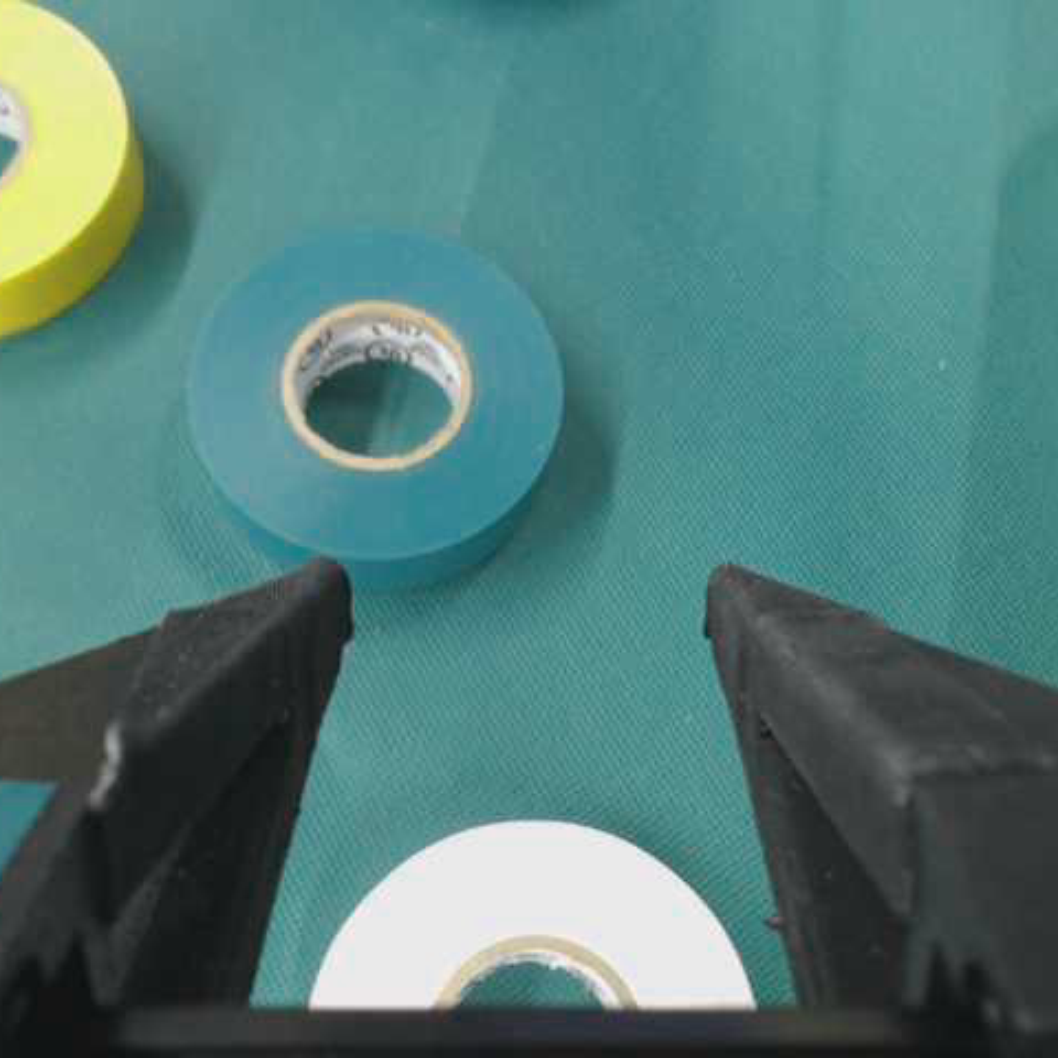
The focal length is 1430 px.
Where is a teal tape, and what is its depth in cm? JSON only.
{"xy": [338, 303], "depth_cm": 28.1}
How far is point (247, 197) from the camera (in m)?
0.310
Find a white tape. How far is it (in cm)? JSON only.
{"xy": [569, 898], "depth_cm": 24.1}
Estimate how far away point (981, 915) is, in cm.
8.2
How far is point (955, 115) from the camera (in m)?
0.334
